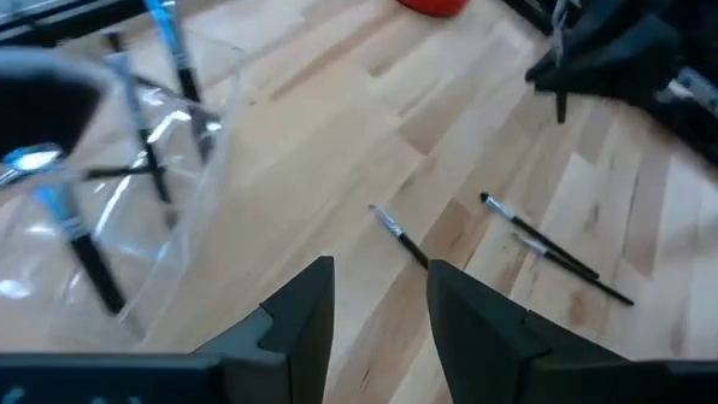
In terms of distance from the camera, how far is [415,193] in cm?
35.3

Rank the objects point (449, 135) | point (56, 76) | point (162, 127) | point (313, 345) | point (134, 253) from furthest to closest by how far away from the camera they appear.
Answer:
point (449, 135), point (162, 127), point (134, 253), point (56, 76), point (313, 345)

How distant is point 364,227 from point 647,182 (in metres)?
0.406

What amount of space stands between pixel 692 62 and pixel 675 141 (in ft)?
1.351

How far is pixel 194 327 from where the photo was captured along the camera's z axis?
236mm

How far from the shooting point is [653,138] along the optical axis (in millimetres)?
557

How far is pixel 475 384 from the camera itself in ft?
0.251

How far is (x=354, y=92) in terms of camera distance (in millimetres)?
390

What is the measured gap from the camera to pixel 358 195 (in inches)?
12.97

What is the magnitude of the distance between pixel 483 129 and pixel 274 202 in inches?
10.08

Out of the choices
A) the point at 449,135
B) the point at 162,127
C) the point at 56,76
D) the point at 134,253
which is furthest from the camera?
the point at 449,135

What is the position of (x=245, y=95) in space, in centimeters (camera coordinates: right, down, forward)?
(-9.9, -9.2, 34.0)

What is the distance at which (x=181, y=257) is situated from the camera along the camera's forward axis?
25.3 centimetres

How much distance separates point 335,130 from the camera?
14.05 inches

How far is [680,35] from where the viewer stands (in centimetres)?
24.0

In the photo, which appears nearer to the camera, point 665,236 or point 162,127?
point 162,127

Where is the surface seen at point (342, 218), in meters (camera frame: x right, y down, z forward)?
(-0.013, 0.014, 0.313)

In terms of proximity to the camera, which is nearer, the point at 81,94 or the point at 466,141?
the point at 81,94

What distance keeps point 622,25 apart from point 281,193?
272 mm

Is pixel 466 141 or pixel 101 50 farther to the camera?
pixel 466 141

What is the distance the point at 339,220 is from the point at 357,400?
0.430 ft

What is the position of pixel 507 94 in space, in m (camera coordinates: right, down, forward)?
(0.182, -0.131, 0.483)

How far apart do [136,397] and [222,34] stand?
39.0 cm
